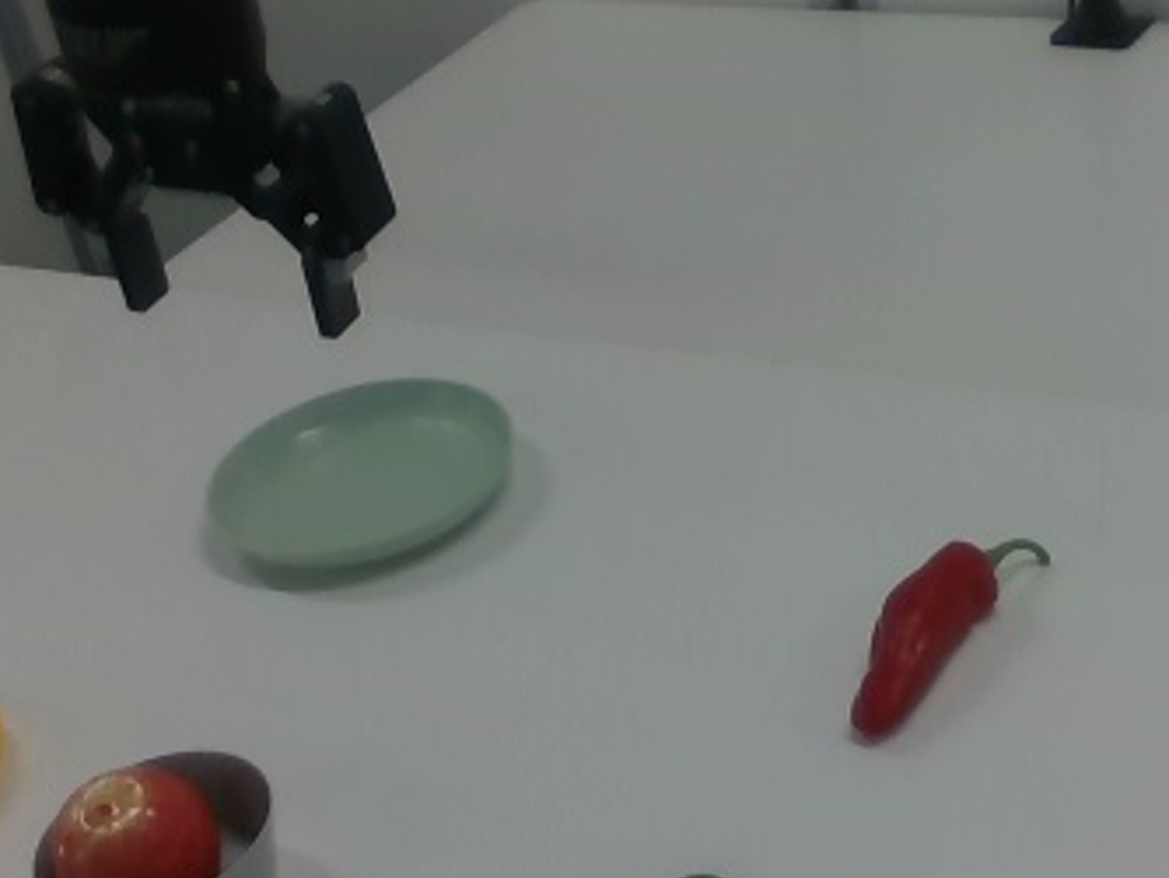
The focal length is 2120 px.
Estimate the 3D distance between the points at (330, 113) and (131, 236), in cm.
12.8
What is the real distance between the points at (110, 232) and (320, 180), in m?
0.11
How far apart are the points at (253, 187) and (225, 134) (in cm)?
2.2
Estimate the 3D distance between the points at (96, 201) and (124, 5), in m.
0.12
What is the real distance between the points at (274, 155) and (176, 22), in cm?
8.2
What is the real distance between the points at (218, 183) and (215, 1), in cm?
7.5
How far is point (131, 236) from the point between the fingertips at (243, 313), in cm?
5.4
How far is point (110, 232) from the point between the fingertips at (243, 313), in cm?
6.1
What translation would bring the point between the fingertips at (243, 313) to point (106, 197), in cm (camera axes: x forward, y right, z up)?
-3.6, -4.5, 4.3
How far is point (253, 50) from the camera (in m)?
0.80
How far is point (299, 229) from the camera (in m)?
0.82
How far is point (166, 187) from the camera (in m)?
0.84
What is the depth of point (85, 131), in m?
0.86
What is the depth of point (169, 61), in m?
0.78
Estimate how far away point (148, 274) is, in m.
0.89
